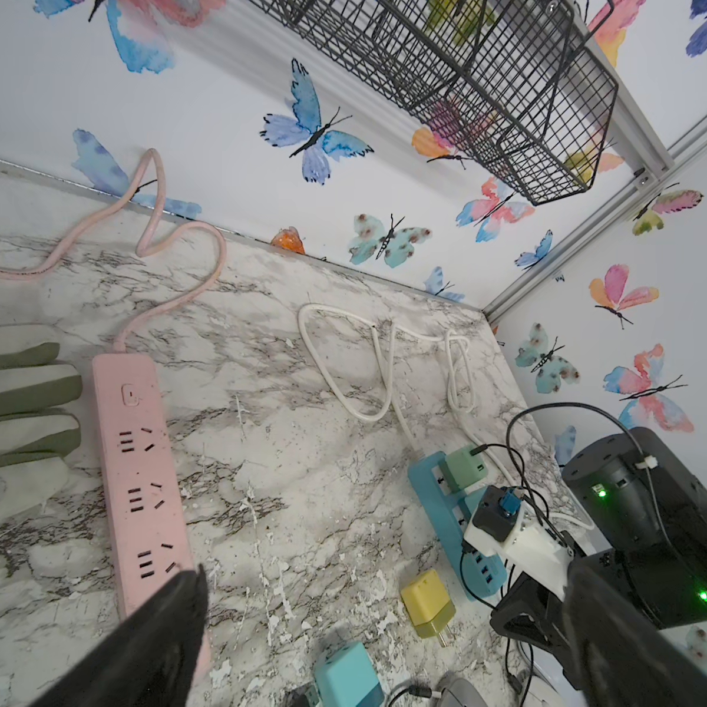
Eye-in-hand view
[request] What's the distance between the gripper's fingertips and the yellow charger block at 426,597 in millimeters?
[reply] 344 millimetres
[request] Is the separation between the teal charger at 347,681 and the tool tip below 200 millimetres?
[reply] no
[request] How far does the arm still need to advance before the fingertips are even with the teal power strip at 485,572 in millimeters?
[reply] 240 millimetres
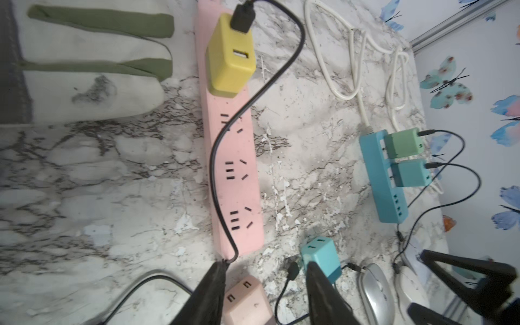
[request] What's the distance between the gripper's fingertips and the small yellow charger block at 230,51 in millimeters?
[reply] 132 millimetres
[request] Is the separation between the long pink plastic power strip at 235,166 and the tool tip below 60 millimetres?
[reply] no
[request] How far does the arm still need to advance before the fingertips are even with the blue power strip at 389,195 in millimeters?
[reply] 202 millimetres
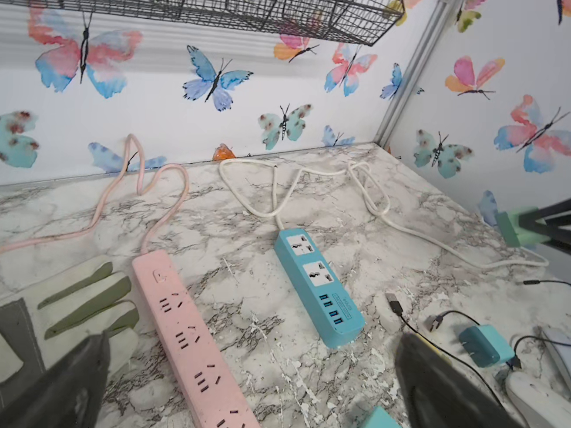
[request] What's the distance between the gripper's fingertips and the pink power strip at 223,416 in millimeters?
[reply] 217 millimetres
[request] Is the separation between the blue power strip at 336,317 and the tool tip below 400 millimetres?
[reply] yes
